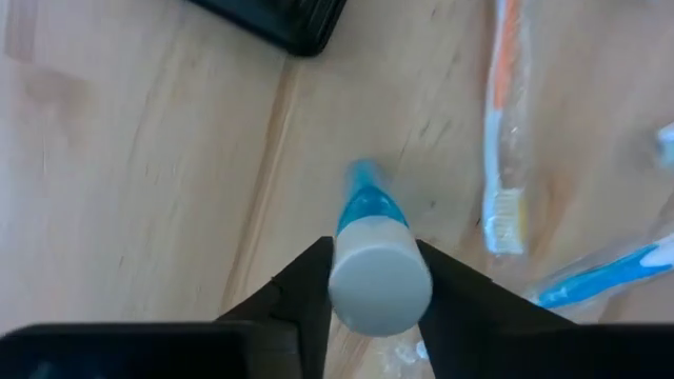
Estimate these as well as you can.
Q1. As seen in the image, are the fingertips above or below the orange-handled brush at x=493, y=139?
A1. The fingertips appear below the orange-handled brush at x=493, y=139 in the image.

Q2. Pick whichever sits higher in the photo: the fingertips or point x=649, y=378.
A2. In the photo, the fingertips appear higher than point x=649, y=378.

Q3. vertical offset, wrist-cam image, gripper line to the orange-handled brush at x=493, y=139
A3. Shift 27 mm up to line up.

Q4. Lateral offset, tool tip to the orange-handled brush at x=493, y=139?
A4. Close to 56 mm to the right.

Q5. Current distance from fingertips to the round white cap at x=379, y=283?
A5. 38 mm from the fingertips.

